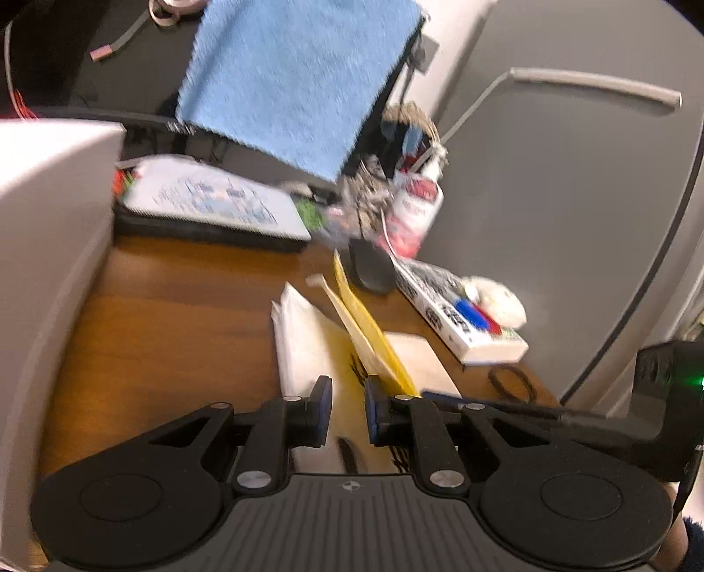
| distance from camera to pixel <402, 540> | 4.4 cm. |
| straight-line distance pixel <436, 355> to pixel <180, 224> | 28.8 cm. |
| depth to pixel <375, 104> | 47.1 cm. |
